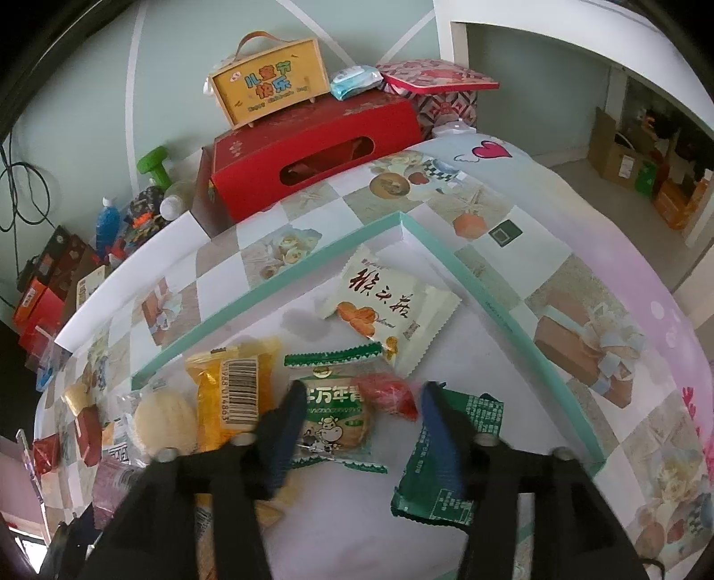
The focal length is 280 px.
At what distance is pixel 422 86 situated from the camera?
0.32 m

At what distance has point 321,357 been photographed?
169 mm

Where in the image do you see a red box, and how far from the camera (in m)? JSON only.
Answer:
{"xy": [313, 152], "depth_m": 0.350}

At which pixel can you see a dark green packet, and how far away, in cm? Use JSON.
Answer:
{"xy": [426, 482], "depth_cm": 11.7}

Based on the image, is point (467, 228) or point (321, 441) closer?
point (321, 441)

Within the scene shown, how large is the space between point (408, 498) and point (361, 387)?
0.07 m

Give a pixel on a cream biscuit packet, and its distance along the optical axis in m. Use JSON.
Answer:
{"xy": [388, 308], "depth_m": 0.180}

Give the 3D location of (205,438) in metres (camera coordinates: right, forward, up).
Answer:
(-0.093, 0.133, -0.074)

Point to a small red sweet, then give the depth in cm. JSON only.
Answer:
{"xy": [388, 395], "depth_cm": 14.9}

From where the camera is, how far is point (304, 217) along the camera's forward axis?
10.85 inches

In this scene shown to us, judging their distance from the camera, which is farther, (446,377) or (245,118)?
(245,118)

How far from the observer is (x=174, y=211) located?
336 mm

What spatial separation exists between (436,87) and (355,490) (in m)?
0.52

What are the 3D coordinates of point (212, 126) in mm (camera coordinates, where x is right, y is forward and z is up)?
(-321, 422, 405)

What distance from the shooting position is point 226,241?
0.29 metres

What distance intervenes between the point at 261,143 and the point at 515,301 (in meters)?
0.39

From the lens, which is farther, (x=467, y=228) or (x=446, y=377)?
(x=467, y=228)

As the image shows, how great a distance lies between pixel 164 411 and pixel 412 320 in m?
0.19

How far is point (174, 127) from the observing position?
37.7 centimetres

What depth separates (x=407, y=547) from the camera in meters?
0.12

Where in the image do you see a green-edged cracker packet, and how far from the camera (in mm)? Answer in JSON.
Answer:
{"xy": [335, 420], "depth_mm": 146}

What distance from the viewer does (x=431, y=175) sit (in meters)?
0.27
